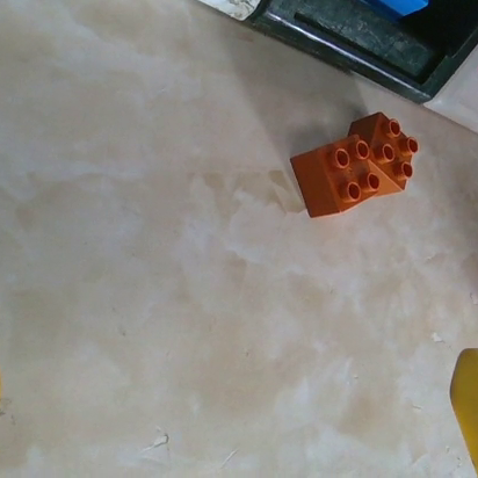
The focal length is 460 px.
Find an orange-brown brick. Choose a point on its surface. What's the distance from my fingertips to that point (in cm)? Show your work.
Where the fingertips would meet: pixel (224, 369), depth: about 9.4 cm
Orange-brown brick: pixel (392, 147), depth: about 23.0 cm
Forward = object depth - fingertip depth = 23.0 - 9.4 = 13.6 cm
Right of the fingertips: about 8.6 cm
Down from the fingertips: about -6.2 cm
Total distance = sqrt(forward^2 + right^2 + down^2) = sqrt(13.6^2 + 8.6^2 + (-6.2)^2) = 17.2 cm
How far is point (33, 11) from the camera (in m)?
0.164
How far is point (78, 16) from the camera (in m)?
0.173
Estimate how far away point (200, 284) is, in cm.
18.4
